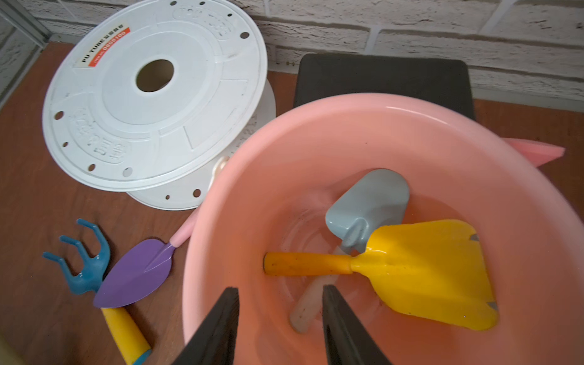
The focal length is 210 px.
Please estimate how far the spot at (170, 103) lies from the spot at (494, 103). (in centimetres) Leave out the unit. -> 47.9
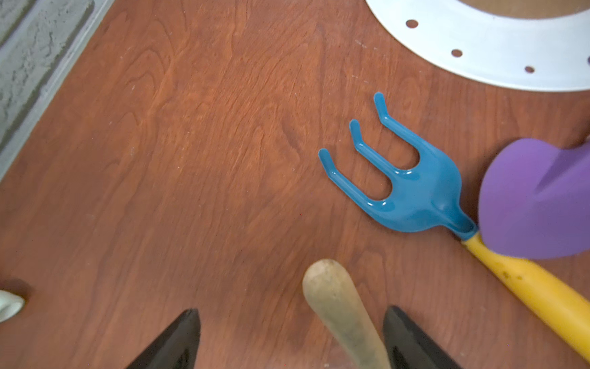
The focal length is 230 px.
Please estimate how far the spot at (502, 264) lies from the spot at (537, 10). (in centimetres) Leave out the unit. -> 19.6
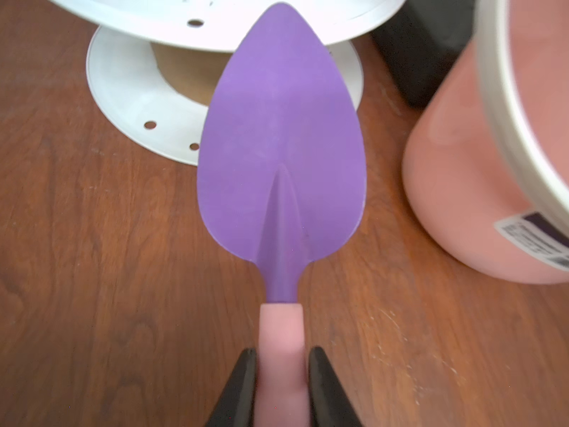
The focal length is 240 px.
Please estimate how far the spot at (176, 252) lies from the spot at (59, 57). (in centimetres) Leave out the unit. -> 23.9
